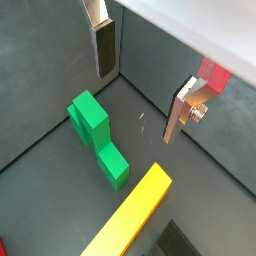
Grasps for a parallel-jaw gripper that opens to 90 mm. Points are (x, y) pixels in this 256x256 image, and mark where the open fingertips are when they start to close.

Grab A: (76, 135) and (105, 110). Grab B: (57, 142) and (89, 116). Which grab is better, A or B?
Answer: A

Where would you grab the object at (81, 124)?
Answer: [[73, 130], [110, 115]]

